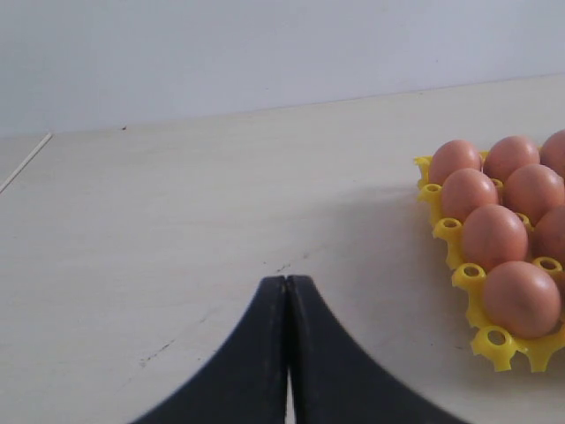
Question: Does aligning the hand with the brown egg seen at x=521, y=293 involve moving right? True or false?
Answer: true

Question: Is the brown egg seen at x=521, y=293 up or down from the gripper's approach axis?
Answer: down

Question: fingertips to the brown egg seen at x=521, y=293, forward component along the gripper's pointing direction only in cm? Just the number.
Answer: 11.3

